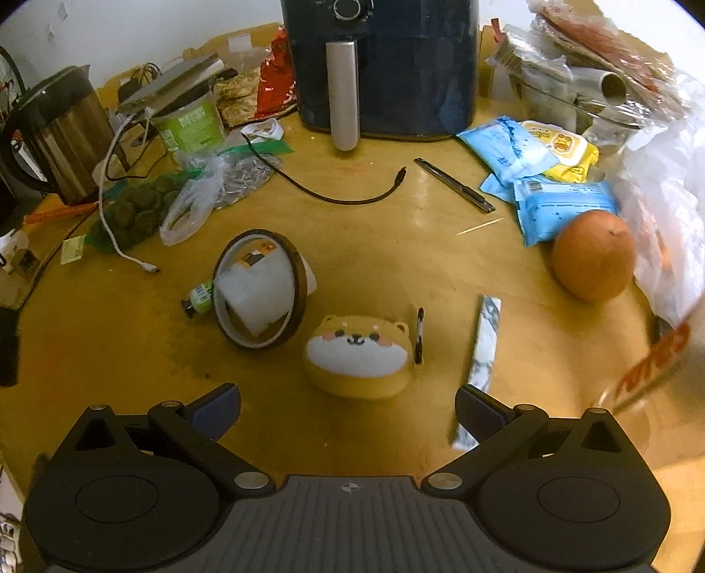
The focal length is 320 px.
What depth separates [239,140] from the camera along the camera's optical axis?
41.1 cm

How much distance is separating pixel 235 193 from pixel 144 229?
12.3 centimetres

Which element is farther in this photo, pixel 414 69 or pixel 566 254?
pixel 414 69

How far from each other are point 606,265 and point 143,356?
397mm

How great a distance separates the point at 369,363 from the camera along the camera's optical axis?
0.188 m

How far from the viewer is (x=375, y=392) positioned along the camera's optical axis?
0.195 metres

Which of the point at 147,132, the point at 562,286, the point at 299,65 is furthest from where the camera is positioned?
the point at 147,132

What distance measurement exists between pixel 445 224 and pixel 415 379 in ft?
0.526

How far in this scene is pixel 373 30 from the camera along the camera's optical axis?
268 millimetres

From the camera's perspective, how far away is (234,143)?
1.328 ft

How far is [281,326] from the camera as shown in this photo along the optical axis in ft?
0.727

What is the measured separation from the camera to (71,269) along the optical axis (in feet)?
1.138

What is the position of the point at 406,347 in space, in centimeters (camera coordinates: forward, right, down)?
(19.6, 3.4, 2.5)

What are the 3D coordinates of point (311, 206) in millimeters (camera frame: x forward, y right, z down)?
(339, -40, -106)

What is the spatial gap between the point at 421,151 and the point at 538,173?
152 millimetres

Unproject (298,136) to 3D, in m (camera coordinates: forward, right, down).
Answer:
(0.442, -0.075, -0.253)

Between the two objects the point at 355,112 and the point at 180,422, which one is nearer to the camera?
the point at 180,422

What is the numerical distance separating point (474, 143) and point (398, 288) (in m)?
0.239

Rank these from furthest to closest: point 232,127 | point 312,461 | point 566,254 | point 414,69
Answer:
point 232,127
point 414,69
point 566,254
point 312,461

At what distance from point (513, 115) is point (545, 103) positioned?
0.487ft

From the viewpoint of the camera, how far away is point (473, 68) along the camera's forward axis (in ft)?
1.045

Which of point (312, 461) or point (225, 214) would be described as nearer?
point (312, 461)

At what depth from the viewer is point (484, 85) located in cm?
48.9
